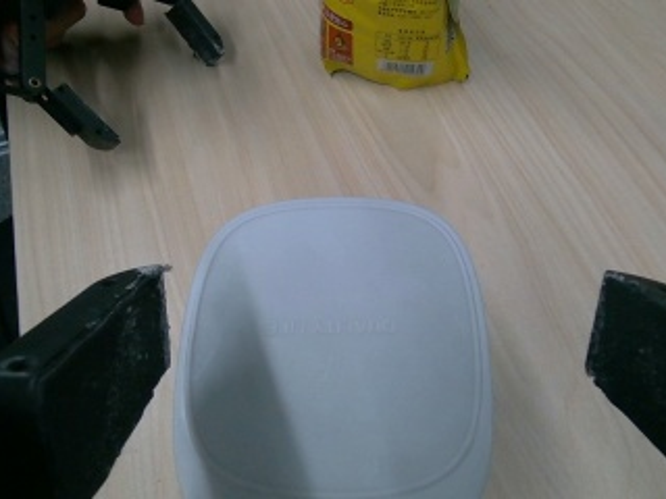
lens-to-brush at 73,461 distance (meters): no brush visible
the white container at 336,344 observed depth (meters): 0.120
